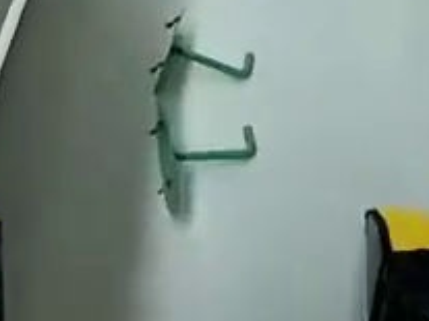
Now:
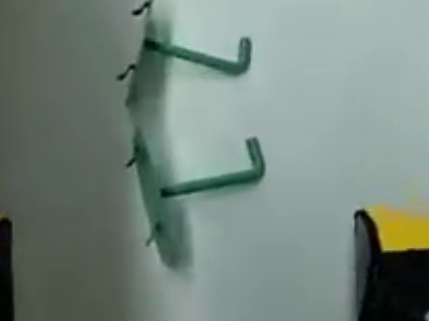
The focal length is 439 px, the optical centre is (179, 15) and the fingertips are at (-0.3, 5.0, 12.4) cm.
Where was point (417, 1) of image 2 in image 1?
[399, 35]
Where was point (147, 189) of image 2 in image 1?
[163, 152]
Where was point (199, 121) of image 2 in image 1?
[209, 109]
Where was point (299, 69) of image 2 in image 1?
[293, 79]
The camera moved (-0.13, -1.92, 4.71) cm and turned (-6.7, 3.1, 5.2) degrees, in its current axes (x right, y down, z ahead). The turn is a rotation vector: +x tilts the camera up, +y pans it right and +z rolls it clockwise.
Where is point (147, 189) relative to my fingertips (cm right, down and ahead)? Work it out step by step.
Match in image 1: (163, 152)
Lens distortion: noticeable, but triangulation still works here
Without the rotation = (163, 152) rotated by (6.7, -3.1, -5.2) degrees = (150, 100)
Disparity in y = 100 - 189 = -89 px
Pixels from centre = 100 - 15 = 85 px
Depth = (focal length * move down - pixels from centre * move ahead) / disparity = (439 * (-1.92) - 85 * 4.71) / (-89) = (-842.88 - 400.35) / (-89) = -1243.23 / (-89) = 14.0 cm
Right of the camera ~ -1.1 cm
Down from the camera ~ 5.8 cm
Offset = (right, down, depth) - fingertips = (-1.1, 5.8, 14.0) - (-0.3, 5.0, 12.4) = (-0.8, 0.8, 1.6) cm
Between the fingers? maybe
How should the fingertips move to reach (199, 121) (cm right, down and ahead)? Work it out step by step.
Match in image 1: (209, 109)
Lens distortion: small
Without the rotation = (209, 109) rotated by (6.7, -3.1, -5.2) degrees = (191, 54)
Disparity in y = 54 - 121 = -67 px
Pixels from centre = 54 - 15 = 39 px
Depth = (focal length * move down - pixels from centre * move ahead) / disparity = (439 * (-1.92) - 39 * 4.71) / (-67) = (-842.88 - 183.69) / (-67) = -1026.57 / (-67) = 15.3 cm
Right of the camera = (x - centre x) * depth / focal length = (199 - 179) * 15.3 / 439 = 0.7 cm
Down from the camera = (y - centre y) * depth / focal length = (121 - 15) * 15.3 / 439 = 3.7 cm
Offset = (right, down, depth) - fingertips = (0.7, 3.7, 15.3) - (-0.3, 5.0, 12.4) = (1.0, -1.3, 2.9) cm
Between the fingers? no
